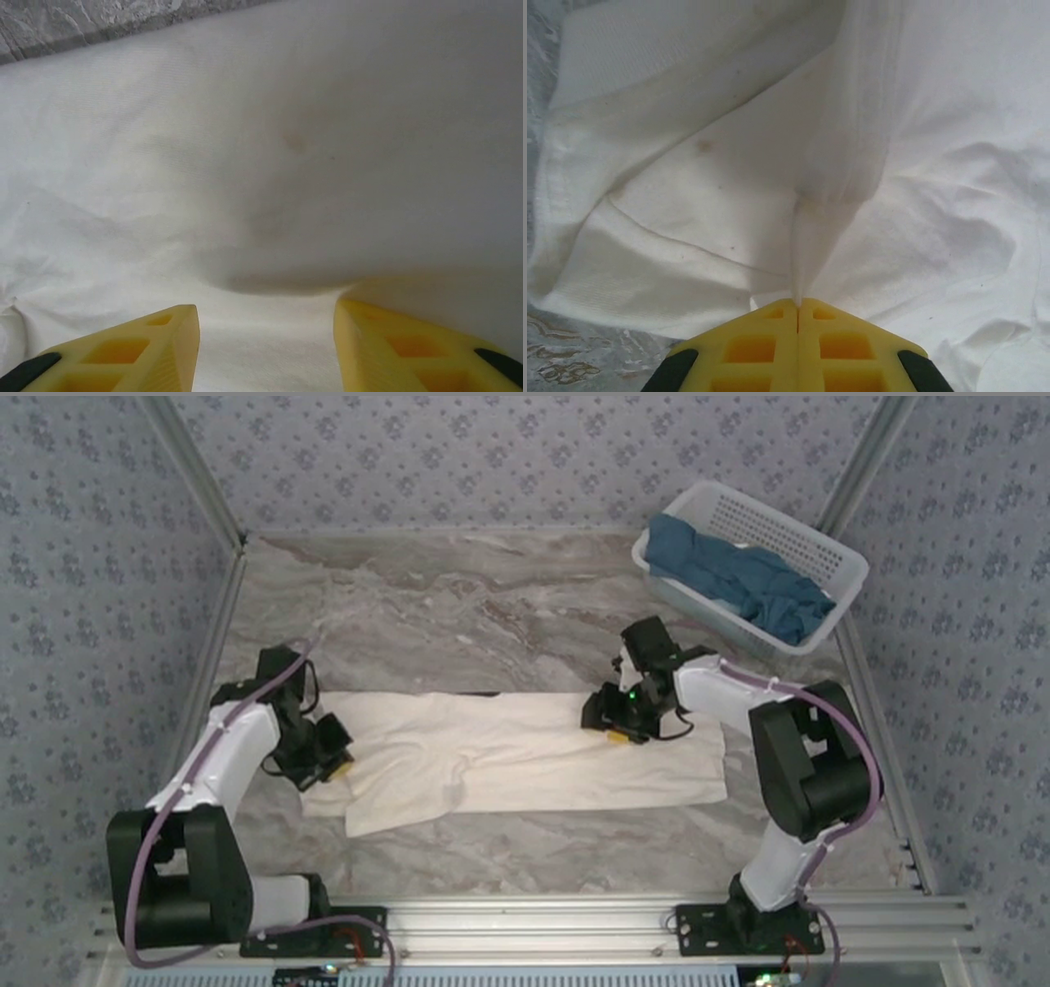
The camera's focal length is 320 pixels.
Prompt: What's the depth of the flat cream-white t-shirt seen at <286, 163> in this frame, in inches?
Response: Approx. 3.7 inches.

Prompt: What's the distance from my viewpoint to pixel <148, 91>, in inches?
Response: Approx. 4.3 inches.

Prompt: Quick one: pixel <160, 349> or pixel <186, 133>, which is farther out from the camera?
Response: Pixel <186, 133>.

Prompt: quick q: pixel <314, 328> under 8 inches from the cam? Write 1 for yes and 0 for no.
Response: 1

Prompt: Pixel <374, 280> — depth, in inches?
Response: Approx. 3.7 inches.

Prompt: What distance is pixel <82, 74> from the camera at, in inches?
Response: Approx. 4.8 inches.

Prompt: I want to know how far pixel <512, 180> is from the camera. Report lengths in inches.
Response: Approx. 2.7 inches.

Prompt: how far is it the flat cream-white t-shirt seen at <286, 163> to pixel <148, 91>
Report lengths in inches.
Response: Approx. 2.2 inches.

